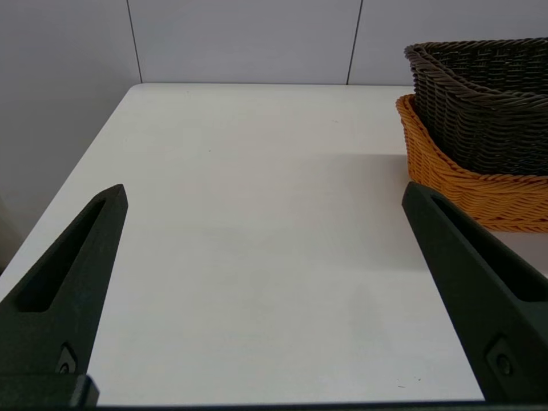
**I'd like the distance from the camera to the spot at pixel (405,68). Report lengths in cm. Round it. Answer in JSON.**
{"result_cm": 69}

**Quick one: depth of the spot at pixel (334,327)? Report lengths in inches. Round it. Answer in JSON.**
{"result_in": 12}

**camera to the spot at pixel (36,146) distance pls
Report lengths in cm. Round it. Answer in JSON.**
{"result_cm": 74}

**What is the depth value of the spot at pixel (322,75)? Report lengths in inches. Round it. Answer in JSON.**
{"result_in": 27}

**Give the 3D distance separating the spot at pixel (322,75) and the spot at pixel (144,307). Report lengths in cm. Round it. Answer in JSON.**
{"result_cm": 54}

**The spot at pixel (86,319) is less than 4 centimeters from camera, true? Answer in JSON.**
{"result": false}

